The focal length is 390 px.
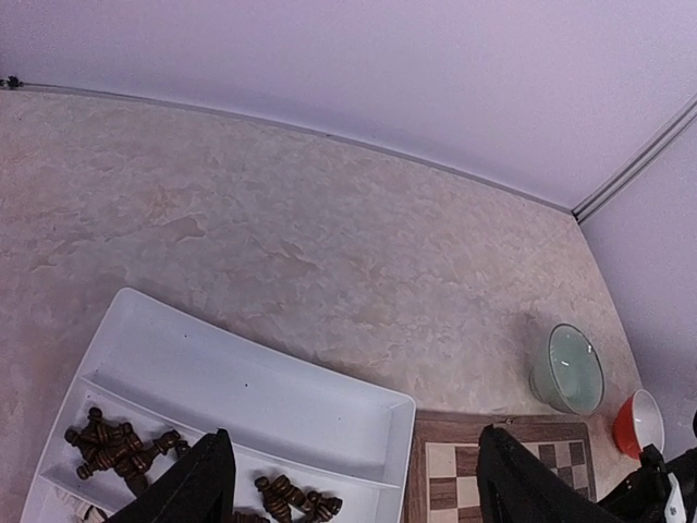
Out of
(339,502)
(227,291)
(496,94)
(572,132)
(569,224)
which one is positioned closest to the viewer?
(339,502)

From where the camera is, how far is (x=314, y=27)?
422 mm

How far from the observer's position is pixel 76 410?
225 millimetres

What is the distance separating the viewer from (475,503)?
29.6 cm

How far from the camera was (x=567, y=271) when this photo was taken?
2.067 feet

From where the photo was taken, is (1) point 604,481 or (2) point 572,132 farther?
(2) point 572,132

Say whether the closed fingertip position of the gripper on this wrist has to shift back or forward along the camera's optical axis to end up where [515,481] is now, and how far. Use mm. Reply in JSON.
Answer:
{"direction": "back", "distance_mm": 25}

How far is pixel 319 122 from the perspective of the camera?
1.806 feet

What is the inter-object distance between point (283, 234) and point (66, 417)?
276mm

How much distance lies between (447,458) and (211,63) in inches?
20.96

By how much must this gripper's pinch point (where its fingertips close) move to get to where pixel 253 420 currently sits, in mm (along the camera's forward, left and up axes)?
(194, 80, -77)

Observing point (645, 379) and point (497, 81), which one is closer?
point (497, 81)

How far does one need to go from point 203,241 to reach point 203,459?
310mm

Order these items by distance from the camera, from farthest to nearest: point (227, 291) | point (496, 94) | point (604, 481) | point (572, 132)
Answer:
point (572, 132), point (496, 94), point (604, 481), point (227, 291)

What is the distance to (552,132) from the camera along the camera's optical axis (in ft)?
1.991

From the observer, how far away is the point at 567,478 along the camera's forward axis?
0.351m

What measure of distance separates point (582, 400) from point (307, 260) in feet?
1.236

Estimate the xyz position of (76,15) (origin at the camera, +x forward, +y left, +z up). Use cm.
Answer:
(32.9, 34.6, 31.2)

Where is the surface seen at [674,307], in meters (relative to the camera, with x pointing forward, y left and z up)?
(0.585, -0.661, -0.093)

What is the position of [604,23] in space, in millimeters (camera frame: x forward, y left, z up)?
(416, -388, 364)

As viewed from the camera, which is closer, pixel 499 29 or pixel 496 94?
pixel 499 29

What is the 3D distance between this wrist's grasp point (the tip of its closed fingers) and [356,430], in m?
0.244

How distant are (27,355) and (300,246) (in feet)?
0.948

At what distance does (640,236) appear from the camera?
67.8cm

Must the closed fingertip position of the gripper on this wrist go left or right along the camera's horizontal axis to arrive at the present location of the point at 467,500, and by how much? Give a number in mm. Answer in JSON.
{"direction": "right", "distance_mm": 107}

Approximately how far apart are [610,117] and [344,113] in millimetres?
506

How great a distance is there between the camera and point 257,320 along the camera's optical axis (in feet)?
1.120
